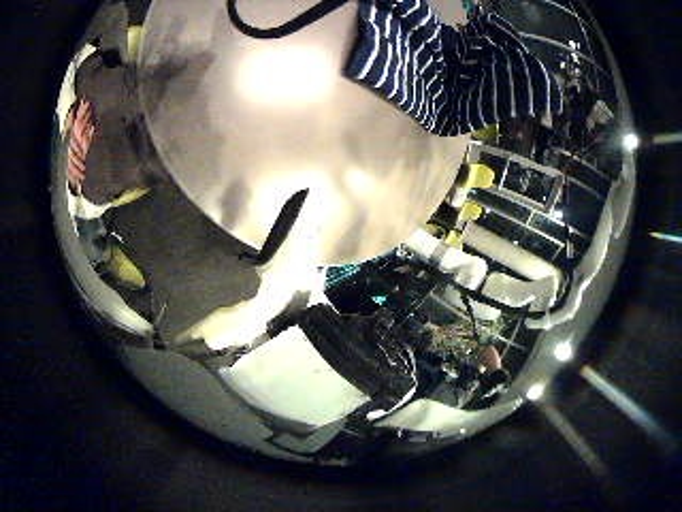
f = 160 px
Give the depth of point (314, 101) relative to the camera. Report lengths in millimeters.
151 millimeters
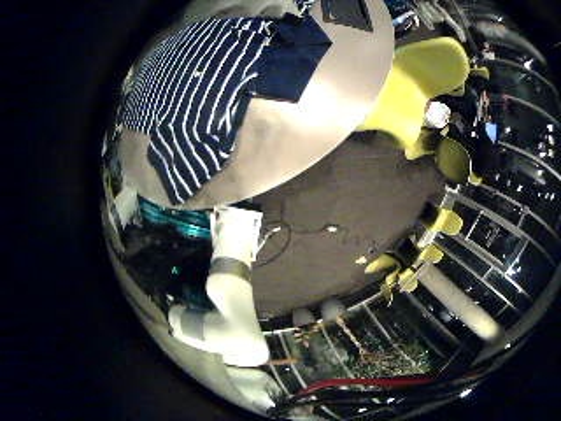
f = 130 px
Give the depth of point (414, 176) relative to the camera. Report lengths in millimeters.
1730 millimeters
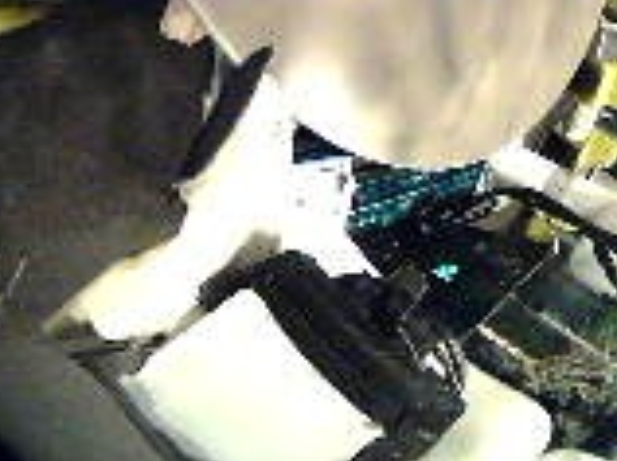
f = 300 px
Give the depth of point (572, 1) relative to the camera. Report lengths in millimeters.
243 millimeters
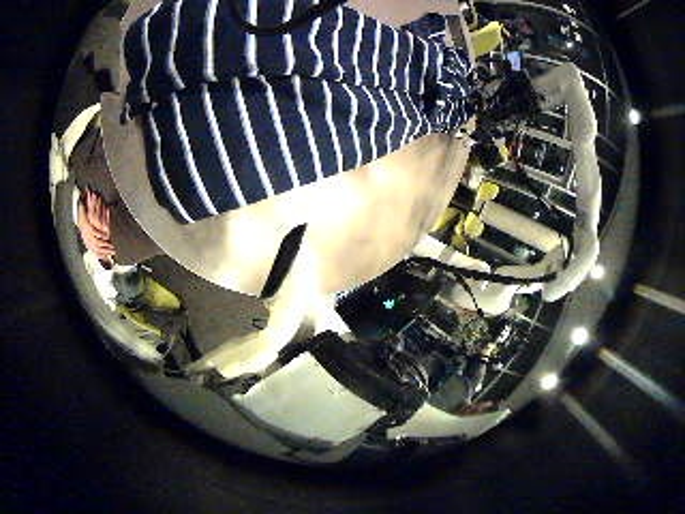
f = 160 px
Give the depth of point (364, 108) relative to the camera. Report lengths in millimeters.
167 millimeters
